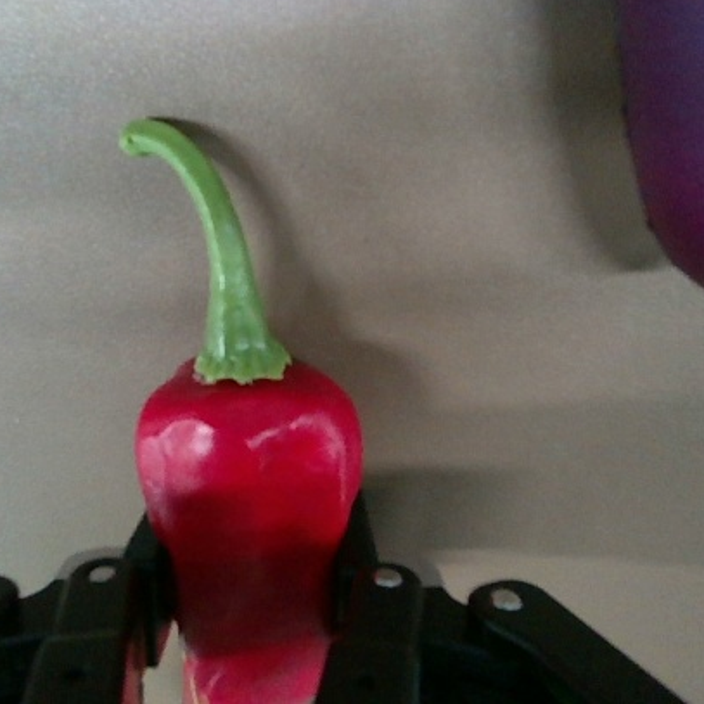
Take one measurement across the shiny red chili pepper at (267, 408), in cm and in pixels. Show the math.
Physical size ≈ 3.8 cm
Opposite edges: (141, 415), (351, 405)
Apparent size = sqrt((351 - 141)^2 + (415 - 405)^2) = 210 px
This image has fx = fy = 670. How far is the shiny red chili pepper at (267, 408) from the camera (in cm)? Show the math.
Distance from the camera = focal length * physical size / apparent size = 670 * 3.8 / 210 = 12.1 cm
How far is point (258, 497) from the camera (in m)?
0.118
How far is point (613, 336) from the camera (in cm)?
12.5
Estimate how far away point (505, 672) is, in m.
0.101
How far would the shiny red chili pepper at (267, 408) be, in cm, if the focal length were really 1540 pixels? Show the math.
Distance from the camera = focal length * physical size / apparent size = 1540 * 3.8 / 210 = 27.9 cm
